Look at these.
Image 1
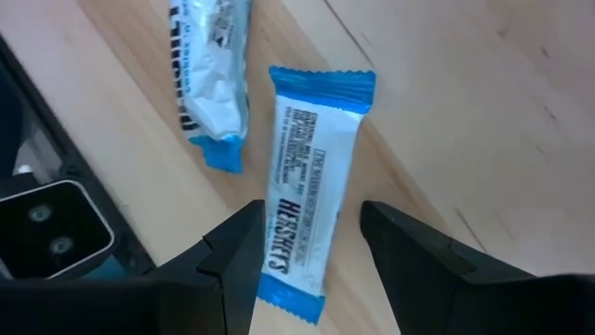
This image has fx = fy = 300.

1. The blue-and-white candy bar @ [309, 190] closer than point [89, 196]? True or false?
True
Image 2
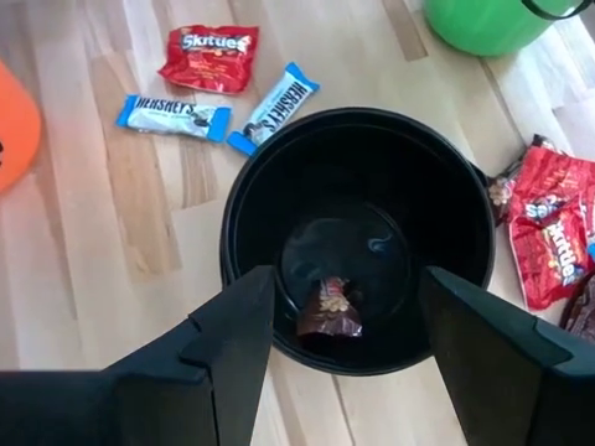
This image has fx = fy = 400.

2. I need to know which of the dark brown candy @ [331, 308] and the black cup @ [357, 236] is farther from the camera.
black cup
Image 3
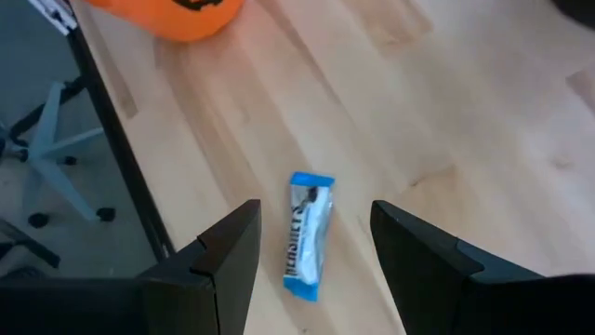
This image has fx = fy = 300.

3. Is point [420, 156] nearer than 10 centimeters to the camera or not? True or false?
False
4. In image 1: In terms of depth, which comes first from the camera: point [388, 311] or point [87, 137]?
point [388, 311]
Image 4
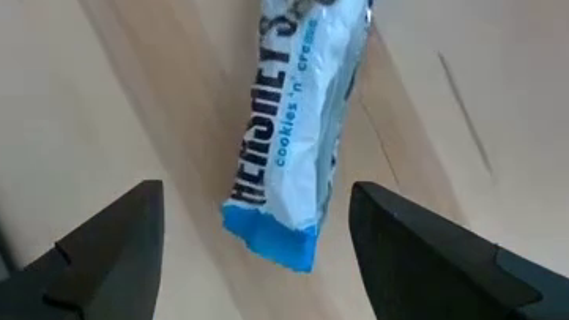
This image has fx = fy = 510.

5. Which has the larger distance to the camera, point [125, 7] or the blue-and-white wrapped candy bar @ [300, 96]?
point [125, 7]
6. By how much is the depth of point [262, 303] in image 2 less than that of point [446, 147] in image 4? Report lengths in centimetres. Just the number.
5.7
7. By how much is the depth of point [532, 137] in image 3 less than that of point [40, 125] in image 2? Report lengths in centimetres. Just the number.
14.9
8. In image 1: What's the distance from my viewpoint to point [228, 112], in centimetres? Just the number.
10.1
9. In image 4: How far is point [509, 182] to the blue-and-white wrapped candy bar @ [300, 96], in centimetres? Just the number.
6.2
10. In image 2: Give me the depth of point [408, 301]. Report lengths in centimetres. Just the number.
30.7
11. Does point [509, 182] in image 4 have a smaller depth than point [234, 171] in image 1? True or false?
False
